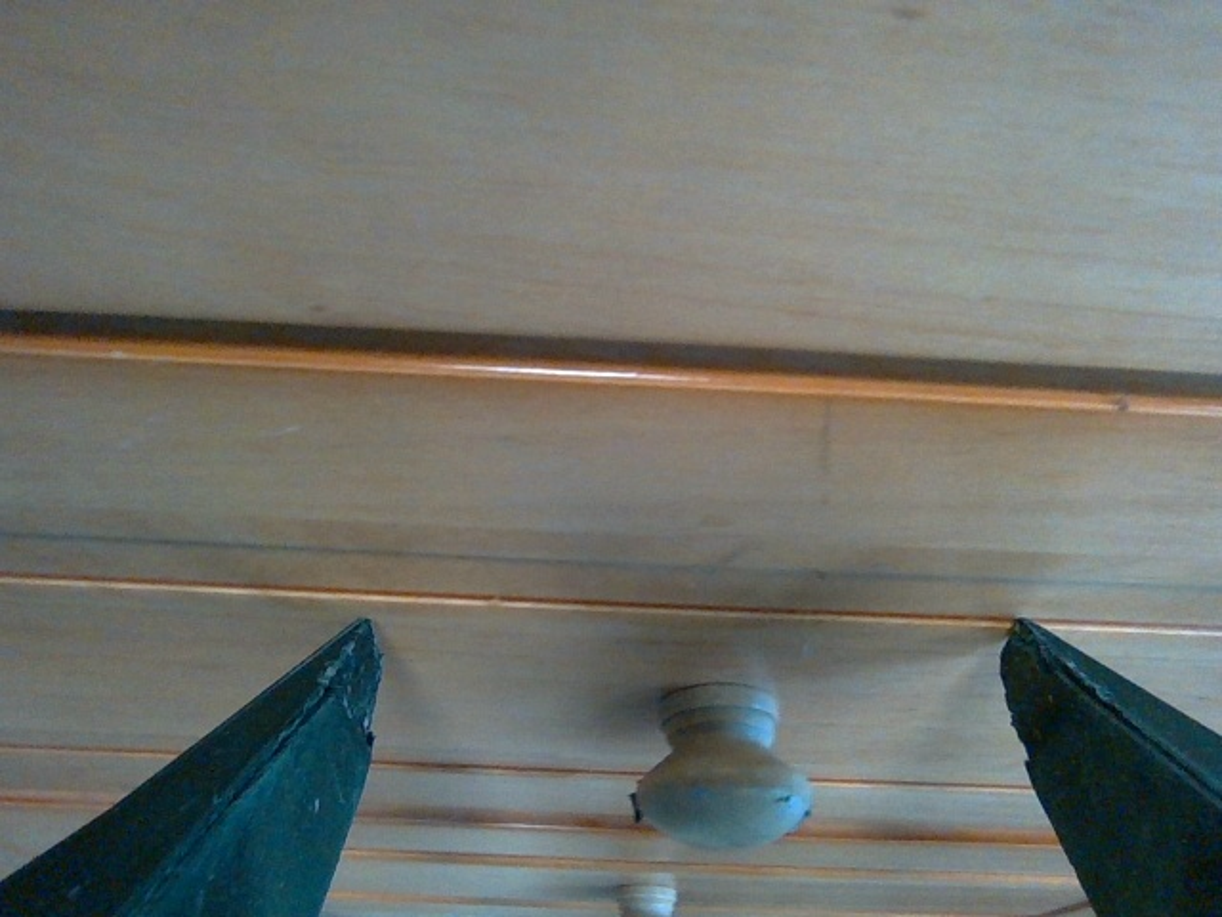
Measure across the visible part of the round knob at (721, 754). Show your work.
Physical size ≈ 2.4 cm
Edges: (721, 682), (721, 849)
Apparent size = 849 - 682 = 167 px
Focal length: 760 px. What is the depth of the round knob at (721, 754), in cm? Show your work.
Distance from the camera = focal length × physical size / apparent size = 760 × 2.4 / 167 = 10.9 cm
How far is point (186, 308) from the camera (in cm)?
6.5
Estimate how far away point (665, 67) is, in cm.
5.1
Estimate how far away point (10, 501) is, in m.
0.085
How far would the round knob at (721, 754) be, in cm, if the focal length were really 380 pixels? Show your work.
Distance from the camera = focal length × physical size / apparent size = 380 × 2.4 / 167 = 5.5 cm
